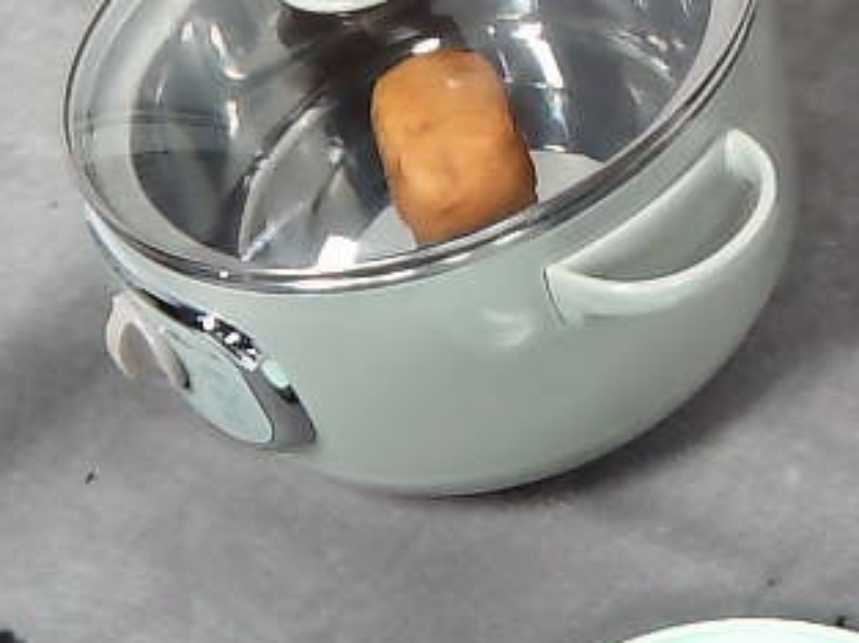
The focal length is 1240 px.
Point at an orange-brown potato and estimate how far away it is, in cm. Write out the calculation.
Pixel: (459, 160)
Edge pixels: (384, 163), (512, 121)
Size in the image = sqrt((512 - 384)^2 + (163 - 121)^2) = 135 px
Actual size ≈ 4.8 cm
Depth = focal length * actual size / size in the image = 1240 * 4.8 / 135 = 44.1 cm
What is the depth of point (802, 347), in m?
0.454
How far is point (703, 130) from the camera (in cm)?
35.7
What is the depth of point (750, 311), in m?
0.410
